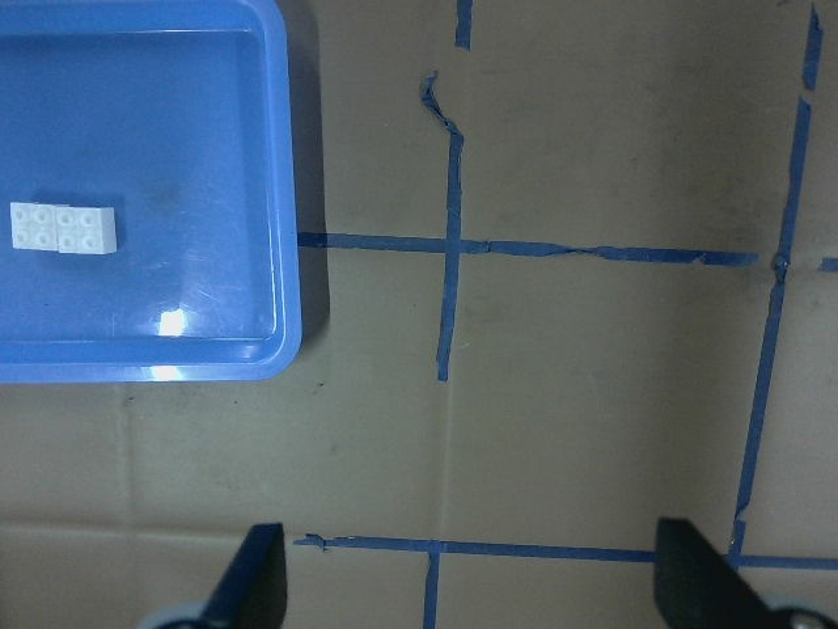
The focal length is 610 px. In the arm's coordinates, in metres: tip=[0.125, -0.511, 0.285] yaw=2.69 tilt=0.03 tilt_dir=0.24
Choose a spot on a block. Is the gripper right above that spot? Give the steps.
Block: at (33, 219)
Where the gripper would land: (447, 341)
Error right in the picture ≈ -0.285 m
Error up in the picture ≈ 0.096 m
Picture right, in the arm's axes = (cos(yaw), sin(yaw)) = (cos(2.69), sin(2.69)) = (-0.900, 0.436)
Picture up, in the arm's axes = (-sin(yaw), cos(yaw)) = (-0.436, -0.900)
Move = error right * picture right + error up * picture up = -0.285 * (-0.900, 0.436) + 0.096 * (-0.436, -0.900) = (0.215, -0.211) m
Goal = tip + move = (0.125, -0.511) + (0.215, -0.211) = (0.340, -0.722) m
Distance to move = sqrt(0.215^2 + (-0.211)^2) = 0.301 m
Lined up (within 0.02 m)? 0.301 >= 0.02, so no
